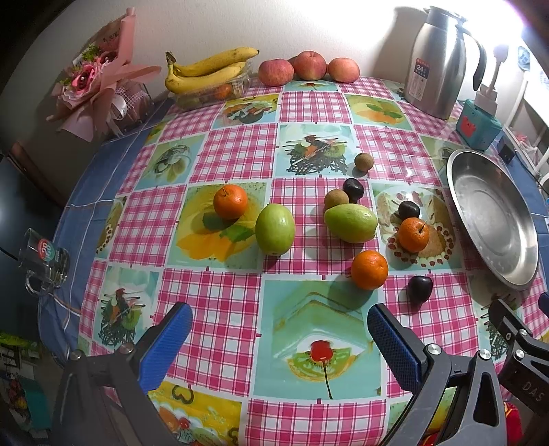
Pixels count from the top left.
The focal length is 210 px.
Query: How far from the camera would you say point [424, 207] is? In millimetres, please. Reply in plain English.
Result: Close to 215 millimetres.
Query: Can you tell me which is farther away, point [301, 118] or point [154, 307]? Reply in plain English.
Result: Point [301, 118] is the farther one.
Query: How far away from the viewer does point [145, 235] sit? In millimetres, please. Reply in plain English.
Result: 245 millimetres, roughly.
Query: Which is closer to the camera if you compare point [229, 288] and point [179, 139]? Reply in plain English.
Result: Point [229, 288] is nearer the lens.
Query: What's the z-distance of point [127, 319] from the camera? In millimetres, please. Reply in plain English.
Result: Somewhere near 196 millimetres.
